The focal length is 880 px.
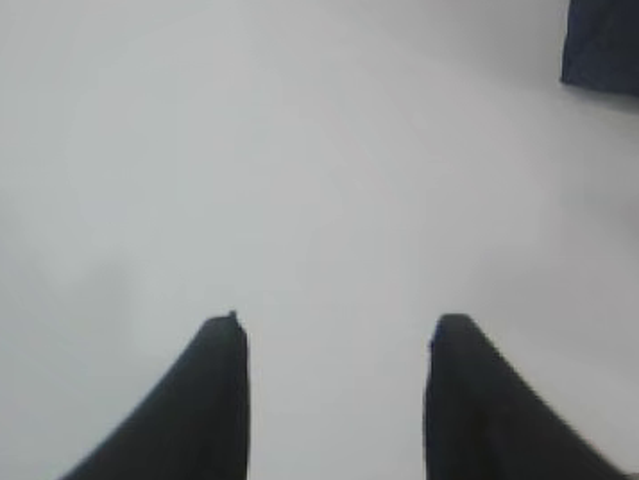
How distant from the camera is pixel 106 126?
0.317m

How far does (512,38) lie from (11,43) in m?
0.194

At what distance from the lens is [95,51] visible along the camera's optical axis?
0.335m

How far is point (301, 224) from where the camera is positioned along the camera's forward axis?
0.279 metres

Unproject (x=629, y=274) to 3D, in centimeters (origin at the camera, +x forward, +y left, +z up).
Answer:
(25.8, -8.9, -1.0)

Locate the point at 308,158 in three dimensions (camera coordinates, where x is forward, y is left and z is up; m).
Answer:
(0.287, 0.004, 0.027)

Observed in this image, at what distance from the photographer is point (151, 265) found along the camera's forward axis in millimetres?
287

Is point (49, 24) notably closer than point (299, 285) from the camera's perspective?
No

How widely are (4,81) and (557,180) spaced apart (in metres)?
0.208

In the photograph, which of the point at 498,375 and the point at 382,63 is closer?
the point at 498,375

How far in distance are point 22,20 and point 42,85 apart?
3.7 cm

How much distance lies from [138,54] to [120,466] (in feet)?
0.875

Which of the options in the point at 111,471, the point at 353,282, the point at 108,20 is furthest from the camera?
the point at 108,20

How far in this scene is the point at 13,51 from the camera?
13.43 inches

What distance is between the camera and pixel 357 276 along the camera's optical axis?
0.876ft

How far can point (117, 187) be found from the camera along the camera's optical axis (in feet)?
0.999

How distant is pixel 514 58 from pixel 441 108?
1.26 inches

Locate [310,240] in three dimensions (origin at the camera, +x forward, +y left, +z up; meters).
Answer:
(0.276, 0.003, 0.000)

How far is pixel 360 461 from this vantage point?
0.243 meters

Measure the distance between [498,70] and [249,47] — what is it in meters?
0.089

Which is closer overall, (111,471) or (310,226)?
(111,471)

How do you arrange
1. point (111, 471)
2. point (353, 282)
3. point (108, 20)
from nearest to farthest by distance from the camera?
1. point (111, 471)
2. point (353, 282)
3. point (108, 20)

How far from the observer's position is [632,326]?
0.823 ft
